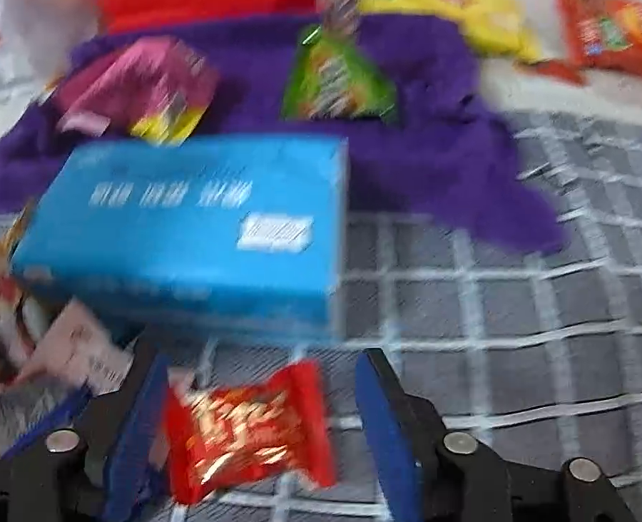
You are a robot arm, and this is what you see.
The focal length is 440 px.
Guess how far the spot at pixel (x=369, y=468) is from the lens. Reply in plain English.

The spot at pixel (x=369, y=468) sits 0.170 metres from the camera.

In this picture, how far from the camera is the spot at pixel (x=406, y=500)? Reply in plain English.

The photo places the spot at pixel (x=406, y=500) at a depth of 0.073 metres.

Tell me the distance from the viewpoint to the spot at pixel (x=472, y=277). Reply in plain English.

In camera coordinates, the spot at pixel (x=472, y=277) has a depth of 0.223 metres.

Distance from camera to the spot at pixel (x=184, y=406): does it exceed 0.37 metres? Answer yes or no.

No.

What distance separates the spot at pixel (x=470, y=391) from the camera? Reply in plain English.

The depth at the spot at pixel (x=470, y=391) is 0.187 metres.

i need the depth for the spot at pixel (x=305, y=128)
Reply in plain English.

In this image, the depth of the spot at pixel (x=305, y=128) is roughly 0.292 metres.

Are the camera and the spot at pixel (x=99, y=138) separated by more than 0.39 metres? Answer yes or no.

No.

